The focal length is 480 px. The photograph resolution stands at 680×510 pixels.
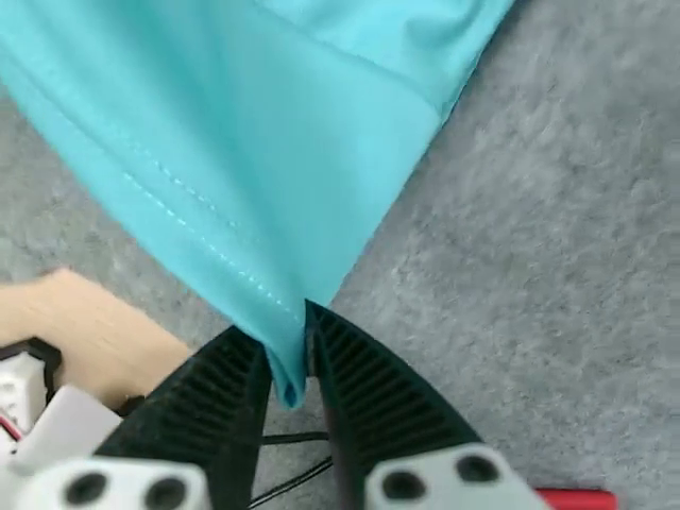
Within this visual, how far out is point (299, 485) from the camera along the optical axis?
0.26 meters

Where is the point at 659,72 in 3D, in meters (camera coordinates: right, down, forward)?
(0.126, -0.068, 0.187)

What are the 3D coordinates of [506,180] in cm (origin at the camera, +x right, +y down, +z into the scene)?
(7.1, -2.8, 20.0)

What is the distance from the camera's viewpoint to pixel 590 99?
7.43 inches

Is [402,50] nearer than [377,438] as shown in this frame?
No

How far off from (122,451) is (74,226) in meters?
0.14

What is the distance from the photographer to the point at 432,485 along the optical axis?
7.3 centimetres

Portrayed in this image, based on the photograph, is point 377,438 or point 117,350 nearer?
point 377,438

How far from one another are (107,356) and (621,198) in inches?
9.34

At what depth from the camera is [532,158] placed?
0.20m

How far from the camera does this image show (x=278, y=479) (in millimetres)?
256

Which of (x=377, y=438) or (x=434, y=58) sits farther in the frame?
(x=434, y=58)

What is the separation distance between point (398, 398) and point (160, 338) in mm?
155

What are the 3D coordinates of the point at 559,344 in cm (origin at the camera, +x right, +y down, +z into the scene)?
(10.8, 4.6, 23.2)

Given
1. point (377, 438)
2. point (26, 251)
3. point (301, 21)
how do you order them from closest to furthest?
point (377, 438), point (301, 21), point (26, 251)

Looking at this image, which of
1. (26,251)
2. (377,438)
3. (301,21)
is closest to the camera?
(377,438)

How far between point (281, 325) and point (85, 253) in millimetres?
122

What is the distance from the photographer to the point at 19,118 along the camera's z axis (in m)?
0.18

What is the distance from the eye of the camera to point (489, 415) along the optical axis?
24.6 centimetres

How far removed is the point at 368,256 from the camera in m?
0.21

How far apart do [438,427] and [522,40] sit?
15.2cm

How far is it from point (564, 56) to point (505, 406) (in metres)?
0.16

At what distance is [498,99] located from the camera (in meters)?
0.19
